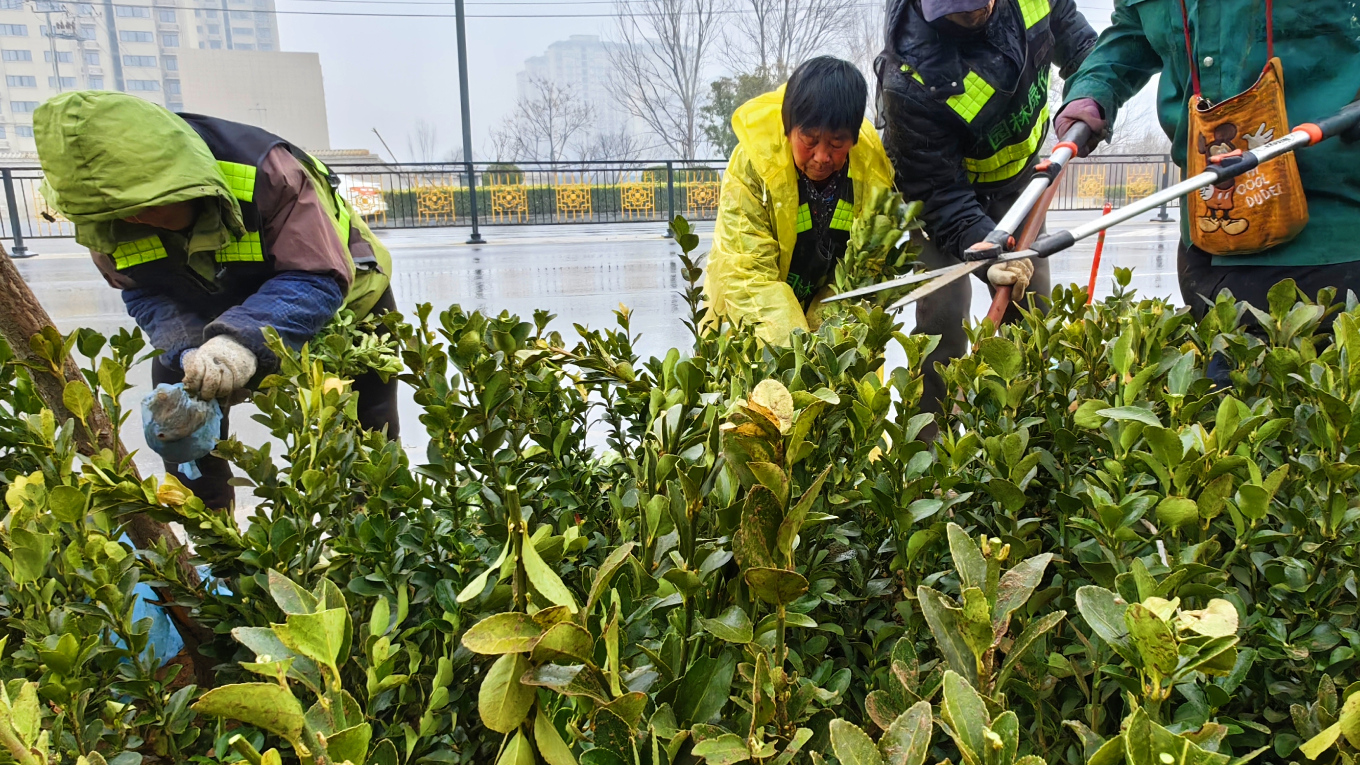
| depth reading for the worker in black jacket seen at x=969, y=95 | 2.03 m |
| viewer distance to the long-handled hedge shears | 1.60 m |
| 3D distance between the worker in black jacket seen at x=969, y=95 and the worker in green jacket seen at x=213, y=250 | 1.23 m |
